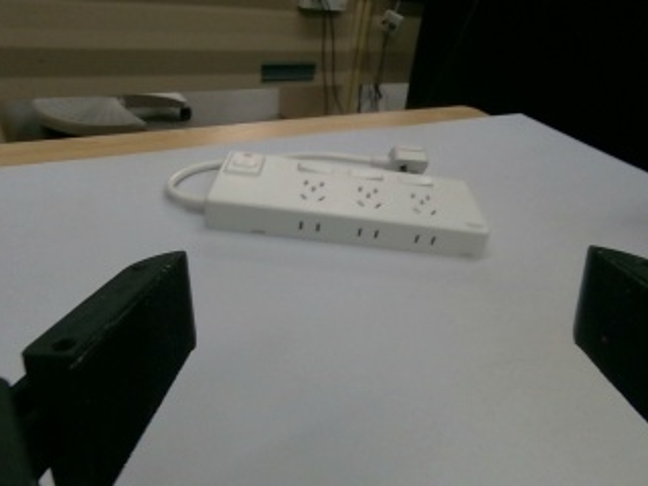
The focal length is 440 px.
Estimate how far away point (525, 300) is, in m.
0.308
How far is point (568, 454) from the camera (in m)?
0.214
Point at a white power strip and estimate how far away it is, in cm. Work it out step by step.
Position in the image: (312, 199)
Edges: (213, 188), (485, 221)
Span in pixels = √((485 − 213)² + (221 − 188)²) = 274 px
True span ≈ 20.9 cm
Distance = focal length × true span / span in pixels = 440 × 20.9 / 274 = 33.6 cm
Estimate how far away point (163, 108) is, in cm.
205.9
